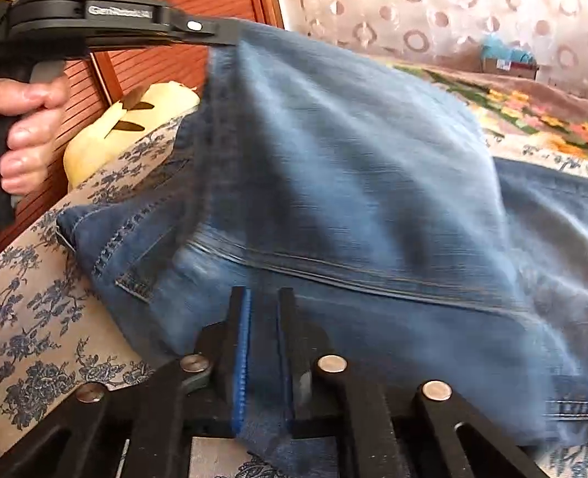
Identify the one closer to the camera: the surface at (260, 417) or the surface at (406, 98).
surface at (260, 417)
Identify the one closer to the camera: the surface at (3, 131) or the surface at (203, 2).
surface at (3, 131)
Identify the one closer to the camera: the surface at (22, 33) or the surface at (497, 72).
surface at (22, 33)
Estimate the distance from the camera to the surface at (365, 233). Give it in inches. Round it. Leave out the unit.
7
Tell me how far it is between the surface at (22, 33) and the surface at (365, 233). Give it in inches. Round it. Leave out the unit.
8
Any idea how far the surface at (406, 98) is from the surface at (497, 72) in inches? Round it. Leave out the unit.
64
